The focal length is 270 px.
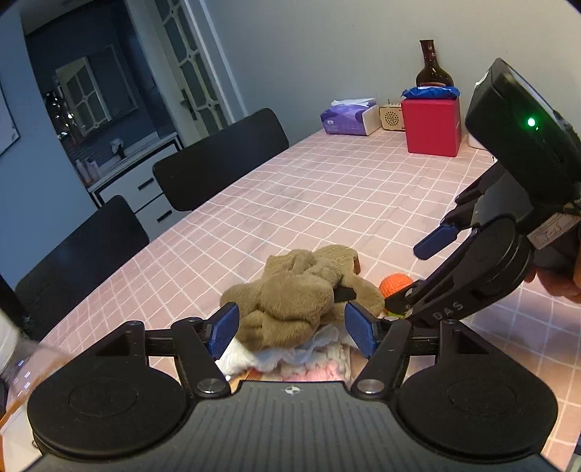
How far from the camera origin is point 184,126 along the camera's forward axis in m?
1.710

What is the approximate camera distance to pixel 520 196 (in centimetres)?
10.6

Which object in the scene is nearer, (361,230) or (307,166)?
(361,230)

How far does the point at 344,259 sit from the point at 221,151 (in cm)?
57.0

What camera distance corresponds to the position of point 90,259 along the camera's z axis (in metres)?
0.529

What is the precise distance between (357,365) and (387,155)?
0.479 metres

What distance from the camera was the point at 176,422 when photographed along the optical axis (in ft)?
0.142

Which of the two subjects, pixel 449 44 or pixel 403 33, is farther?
pixel 403 33

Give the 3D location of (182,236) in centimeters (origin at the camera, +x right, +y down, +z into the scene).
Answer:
(-23.5, -1.4, 54.3)

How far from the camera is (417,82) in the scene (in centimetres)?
52.3

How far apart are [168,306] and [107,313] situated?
0.166 metres

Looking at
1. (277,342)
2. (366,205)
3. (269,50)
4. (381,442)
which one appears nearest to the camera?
(381,442)

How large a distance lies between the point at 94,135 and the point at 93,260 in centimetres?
185.8

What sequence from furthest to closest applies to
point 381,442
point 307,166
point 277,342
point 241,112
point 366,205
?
1. point 241,112
2. point 307,166
3. point 366,205
4. point 277,342
5. point 381,442

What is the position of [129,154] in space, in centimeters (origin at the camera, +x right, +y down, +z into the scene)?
(-140.9, -75.9, 193.5)

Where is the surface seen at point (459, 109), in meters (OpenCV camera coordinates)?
(0.376, -0.301, 0.476)

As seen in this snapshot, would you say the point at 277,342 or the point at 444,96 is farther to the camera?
the point at 444,96

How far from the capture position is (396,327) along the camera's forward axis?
9.4 cm

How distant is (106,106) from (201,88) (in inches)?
40.82

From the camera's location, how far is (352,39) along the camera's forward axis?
0.591 m

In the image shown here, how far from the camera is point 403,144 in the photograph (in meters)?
0.590

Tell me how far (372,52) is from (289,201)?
496 millimetres

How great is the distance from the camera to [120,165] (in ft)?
5.263
